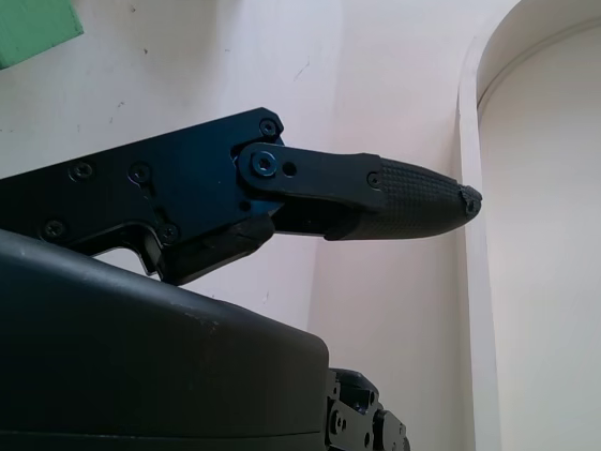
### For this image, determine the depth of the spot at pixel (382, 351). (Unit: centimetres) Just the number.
85.6

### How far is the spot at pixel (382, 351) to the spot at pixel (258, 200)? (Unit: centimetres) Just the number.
82.8

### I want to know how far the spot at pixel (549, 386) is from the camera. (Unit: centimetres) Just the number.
73.5

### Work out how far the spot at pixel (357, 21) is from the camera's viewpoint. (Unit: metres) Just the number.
1.248

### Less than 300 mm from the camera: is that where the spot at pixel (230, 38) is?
No.

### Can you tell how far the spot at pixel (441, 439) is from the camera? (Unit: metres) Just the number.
0.774

